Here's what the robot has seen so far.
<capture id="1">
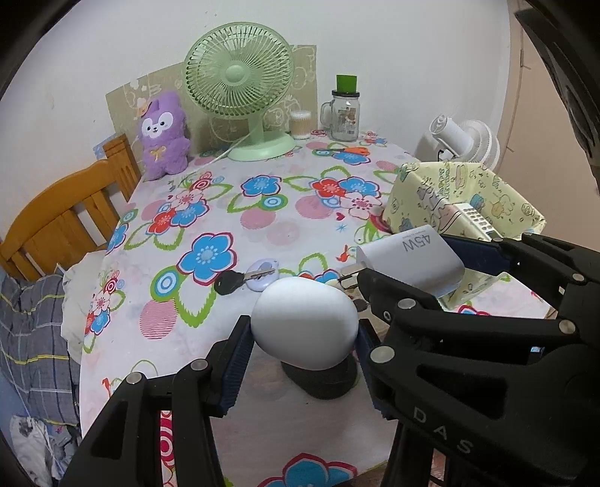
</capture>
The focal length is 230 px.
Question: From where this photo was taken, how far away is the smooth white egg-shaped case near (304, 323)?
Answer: 10 centimetres.

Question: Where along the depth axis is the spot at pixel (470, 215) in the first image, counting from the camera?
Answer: 29 centimetres.

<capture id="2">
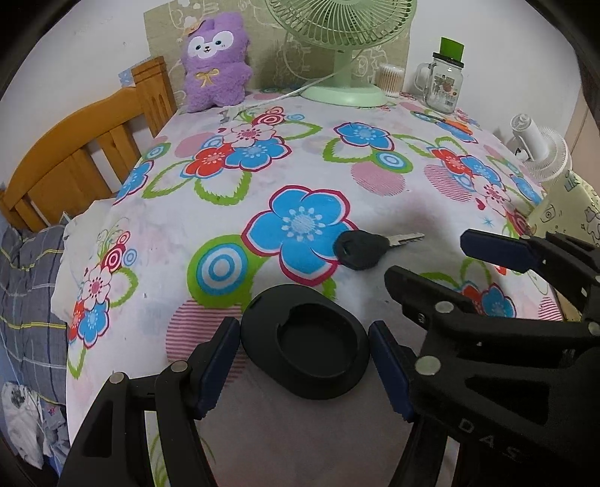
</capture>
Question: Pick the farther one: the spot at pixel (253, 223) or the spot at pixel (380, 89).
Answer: The spot at pixel (380, 89).

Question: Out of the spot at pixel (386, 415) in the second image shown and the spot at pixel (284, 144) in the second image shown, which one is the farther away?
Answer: The spot at pixel (284, 144) in the second image shown.

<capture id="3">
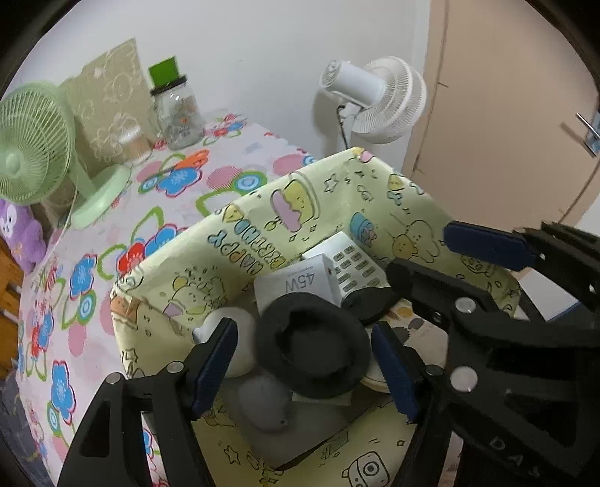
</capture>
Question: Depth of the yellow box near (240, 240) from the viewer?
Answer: 14 centimetres.

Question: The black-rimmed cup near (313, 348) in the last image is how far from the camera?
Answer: 10 centimetres.

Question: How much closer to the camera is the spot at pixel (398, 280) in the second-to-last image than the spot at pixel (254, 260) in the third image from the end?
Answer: 17 centimetres.

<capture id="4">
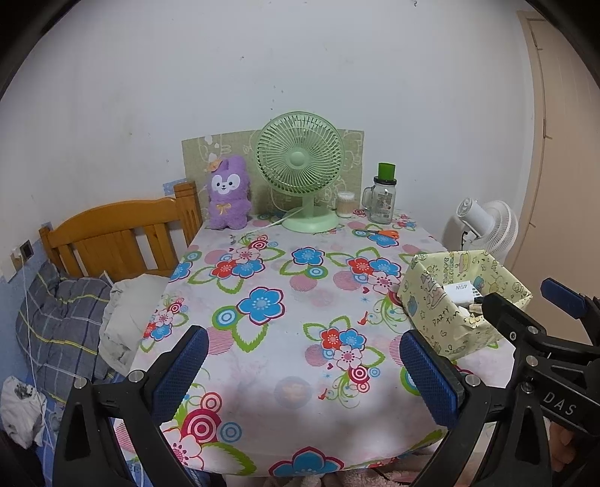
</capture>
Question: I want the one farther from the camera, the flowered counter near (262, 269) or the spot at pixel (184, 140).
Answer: The spot at pixel (184, 140).

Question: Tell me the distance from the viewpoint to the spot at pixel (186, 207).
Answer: 67 centimetres.

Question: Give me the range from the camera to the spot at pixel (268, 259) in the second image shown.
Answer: 15 centimetres.

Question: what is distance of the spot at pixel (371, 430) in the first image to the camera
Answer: 15 centimetres.

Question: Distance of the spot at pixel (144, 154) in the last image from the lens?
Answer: 58 centimetres.

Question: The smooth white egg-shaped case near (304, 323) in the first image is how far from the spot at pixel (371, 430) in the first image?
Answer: 13 centimetres.

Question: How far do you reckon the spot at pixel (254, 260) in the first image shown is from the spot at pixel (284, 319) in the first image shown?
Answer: 18 centimetres.

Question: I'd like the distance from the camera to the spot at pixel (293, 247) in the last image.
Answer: 57 centimetres.

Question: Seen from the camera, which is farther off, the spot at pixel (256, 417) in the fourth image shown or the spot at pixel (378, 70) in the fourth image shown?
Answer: The spot at pixel (378, 70) in the fourth image shown.

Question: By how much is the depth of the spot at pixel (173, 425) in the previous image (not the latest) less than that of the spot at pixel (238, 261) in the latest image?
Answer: 47 centimetres.

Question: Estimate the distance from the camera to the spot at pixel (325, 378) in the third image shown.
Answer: 9 centimetres.

